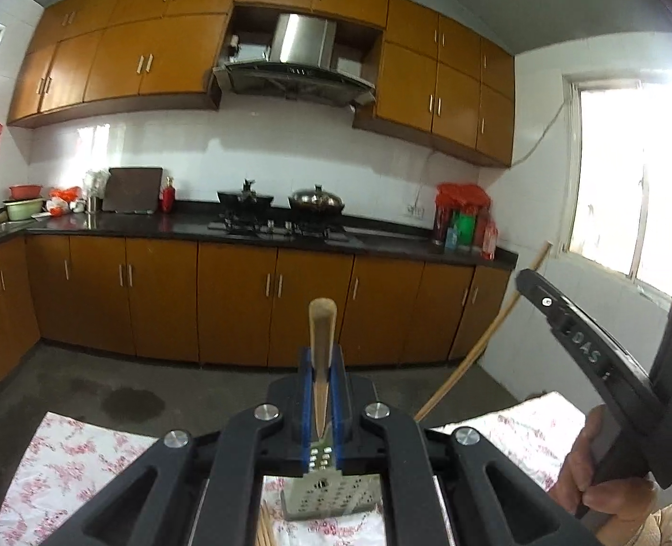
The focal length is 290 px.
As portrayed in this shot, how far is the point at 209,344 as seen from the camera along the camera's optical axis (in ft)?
4.512

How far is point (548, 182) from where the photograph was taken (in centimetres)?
145.1

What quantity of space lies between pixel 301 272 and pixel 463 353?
4.223 ft

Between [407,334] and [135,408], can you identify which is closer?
[135,408]

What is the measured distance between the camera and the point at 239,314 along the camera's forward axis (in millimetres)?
1368

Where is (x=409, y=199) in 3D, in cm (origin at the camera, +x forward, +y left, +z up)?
(202.2, -53.0, 53.1)

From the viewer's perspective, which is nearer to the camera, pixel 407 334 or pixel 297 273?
pixel 297 273

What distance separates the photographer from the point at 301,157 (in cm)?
176.1

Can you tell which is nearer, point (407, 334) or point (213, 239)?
point (213, 239)

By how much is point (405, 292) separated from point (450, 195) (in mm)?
864

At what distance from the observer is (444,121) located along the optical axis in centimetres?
154.2

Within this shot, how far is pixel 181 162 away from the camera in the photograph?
156.8 cm

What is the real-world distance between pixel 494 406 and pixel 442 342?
0.555 m

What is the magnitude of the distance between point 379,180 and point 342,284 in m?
0.880

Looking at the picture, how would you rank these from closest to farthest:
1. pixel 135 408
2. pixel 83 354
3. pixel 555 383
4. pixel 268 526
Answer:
1. pixel 268 526
2. pixel 135 408
3. pixel 83 354
4. pixel 555 383

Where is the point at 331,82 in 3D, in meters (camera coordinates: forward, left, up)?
(1.283, 0.009, 0.984)

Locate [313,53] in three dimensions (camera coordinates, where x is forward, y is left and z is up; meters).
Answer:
(1.295, 0.105, 1.226)

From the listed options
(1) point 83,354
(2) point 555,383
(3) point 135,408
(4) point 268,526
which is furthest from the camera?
(2) point 555,383

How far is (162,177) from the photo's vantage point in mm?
1560

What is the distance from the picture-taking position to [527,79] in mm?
1456

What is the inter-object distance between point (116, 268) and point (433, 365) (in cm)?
199.4

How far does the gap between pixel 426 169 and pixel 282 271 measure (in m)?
1.351

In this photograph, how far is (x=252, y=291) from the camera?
1353 mm
